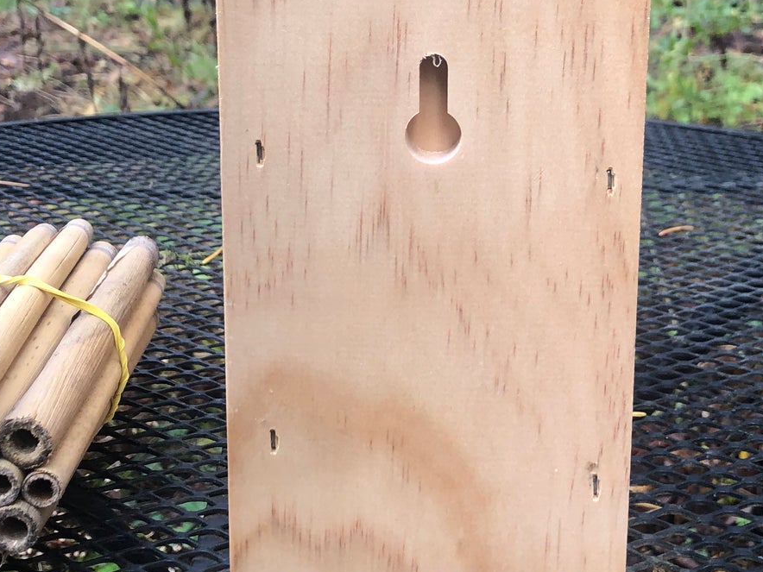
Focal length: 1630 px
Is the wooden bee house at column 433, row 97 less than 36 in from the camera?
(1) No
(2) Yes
(2)
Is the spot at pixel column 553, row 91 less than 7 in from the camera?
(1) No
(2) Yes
(1)
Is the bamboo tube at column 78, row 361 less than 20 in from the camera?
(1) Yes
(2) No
(1)
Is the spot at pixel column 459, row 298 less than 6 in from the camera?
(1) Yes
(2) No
(2)
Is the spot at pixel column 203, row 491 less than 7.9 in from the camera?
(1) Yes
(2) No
(2)
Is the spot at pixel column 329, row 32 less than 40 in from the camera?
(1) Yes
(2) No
(1)
